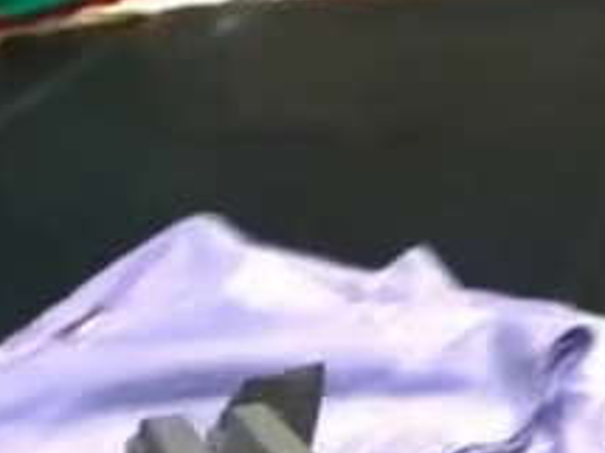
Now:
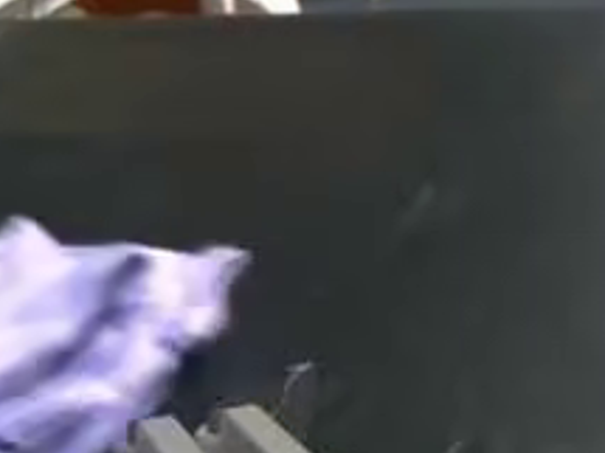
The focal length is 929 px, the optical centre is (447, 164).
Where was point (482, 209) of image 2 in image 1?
out of view
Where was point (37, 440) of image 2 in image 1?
out of view
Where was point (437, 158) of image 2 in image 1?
out of view
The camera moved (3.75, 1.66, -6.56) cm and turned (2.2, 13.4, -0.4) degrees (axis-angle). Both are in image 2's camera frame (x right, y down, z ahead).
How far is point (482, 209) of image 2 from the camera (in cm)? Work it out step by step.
Same point in image 1: out of view, so can't triangulate
Depth by eye ≈ 46.2 cm
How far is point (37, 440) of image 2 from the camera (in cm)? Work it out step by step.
Same point in image 1: out of view, so can't triangulate
Depth by eye ≈ 33.6 cm
